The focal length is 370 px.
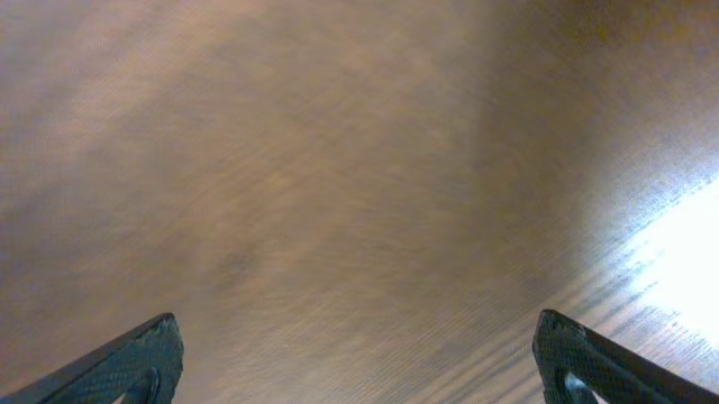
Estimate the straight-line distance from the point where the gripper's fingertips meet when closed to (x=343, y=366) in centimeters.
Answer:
12.3

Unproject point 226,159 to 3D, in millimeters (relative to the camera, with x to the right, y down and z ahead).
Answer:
(-79, -25, 213)

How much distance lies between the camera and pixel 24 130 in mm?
220

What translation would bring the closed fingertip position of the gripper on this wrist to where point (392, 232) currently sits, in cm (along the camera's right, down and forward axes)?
(1.9, -1.7, 11.1)

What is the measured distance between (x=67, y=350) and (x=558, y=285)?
28.4 cm

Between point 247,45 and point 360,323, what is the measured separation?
0.575 feet

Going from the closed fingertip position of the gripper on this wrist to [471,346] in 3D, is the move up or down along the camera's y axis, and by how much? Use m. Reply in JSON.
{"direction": "down", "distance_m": 0.045}

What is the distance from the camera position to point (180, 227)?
0.696ft

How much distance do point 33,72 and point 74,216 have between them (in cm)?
9.3

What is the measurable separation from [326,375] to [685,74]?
0.861 feet

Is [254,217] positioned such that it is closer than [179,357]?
No

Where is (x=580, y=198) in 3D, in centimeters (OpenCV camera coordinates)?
(12.2, -0.3, 20.2)

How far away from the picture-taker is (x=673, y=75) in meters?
0.203

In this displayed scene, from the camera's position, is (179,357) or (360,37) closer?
(179,357)

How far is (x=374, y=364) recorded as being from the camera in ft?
0.664

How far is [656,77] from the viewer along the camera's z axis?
7.99 inches

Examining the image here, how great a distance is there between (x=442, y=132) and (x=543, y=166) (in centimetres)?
5.9

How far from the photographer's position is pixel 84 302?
0.213 m

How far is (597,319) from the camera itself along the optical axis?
198 mm

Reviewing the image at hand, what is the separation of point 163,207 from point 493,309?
19.8 cm

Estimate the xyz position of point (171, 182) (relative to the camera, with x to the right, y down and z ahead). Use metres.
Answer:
(-0.112, -0.012, 0.214)

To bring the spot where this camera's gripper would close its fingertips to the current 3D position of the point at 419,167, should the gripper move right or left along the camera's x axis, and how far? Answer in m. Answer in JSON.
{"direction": "right", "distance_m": 0.034}

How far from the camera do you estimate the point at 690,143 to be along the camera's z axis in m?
0.200

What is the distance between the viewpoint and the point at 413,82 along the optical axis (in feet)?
0.689
